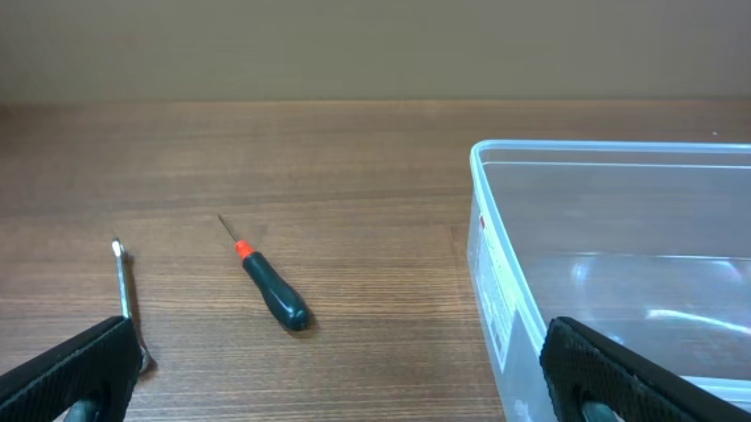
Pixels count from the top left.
1. How far off are the gripper fingertips from the screwdriver located at x=285, y=303? Reply in plain English.
Straight-line range from the fingertips to the screwdriver located at x=285, y=303: 0.206 m.
2. How far in the gripper's pointing direction does the container located at x=617, y=224 lie beyond the fingertips? Answer in a sentence.
The axial distance from the jaws to the container located at x=617, y=224 is 0.211 m.
3. Give the lateral move that would center the gripper on the container located at x=617, y=224. Answer in a sentence.
To line the gripper up with the container located at x=617, y=224, it needs to move 0.211 m right.
